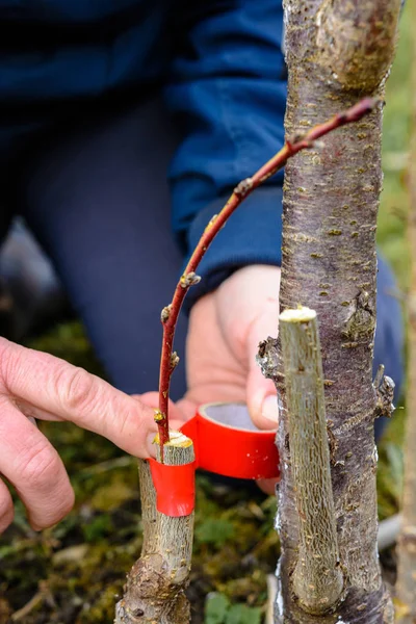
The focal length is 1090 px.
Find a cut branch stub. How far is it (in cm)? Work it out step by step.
Location: (310, 465)
Edge pixels: (297, 309), (322, 613)
Span in pixels = sqrt((322 - 297)^2 + (613 - 309)^2) = 305 px
True span ≈ 10.6 cm
Depth = focal length * true span / span in pixels = 1090 * 10.6 / 305 = 37.9 cm
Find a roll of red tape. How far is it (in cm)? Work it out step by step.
Location: (232, 442)
Edge pixels: (191, 418), (278, 470)
Span in pixels = sqrt((278 - 191)^2 + (470 - 418)^2) = 101 px
True span ≈ 4.3 cm
Depth = focal length * true span / span in pixels = 1090 * 4.3 / 101 = 46.4 cm
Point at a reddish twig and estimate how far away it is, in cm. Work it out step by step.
Location: (214, 229)
Edge pixels: (161, 457), (364, 98)
Span in pixels = sqrt((364 - 161)^2 + (457 - 98)^2) = 412 px
True span ≈ 13.4 cm
Depth = focal length * true span / span in pixels = 1090 * 13.4 / 412 = 35.5 cm
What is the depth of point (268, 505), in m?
0.65
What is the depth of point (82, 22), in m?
0.68
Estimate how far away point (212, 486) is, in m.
0.68
